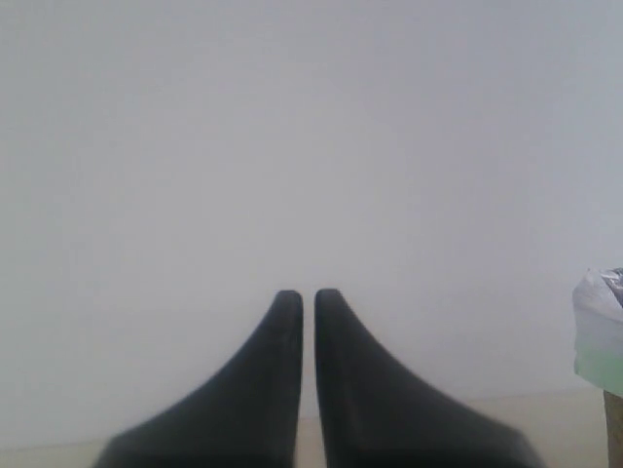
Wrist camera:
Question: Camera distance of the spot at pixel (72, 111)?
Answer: ~0.600 metres

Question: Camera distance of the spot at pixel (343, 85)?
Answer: ~0.643 metres

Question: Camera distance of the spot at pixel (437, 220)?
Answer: ~0.691 metres

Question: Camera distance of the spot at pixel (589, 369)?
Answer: ~0.408 metres

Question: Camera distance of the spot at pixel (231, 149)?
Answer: ~0.635 metres

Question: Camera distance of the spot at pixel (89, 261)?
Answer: ~0.636 metres

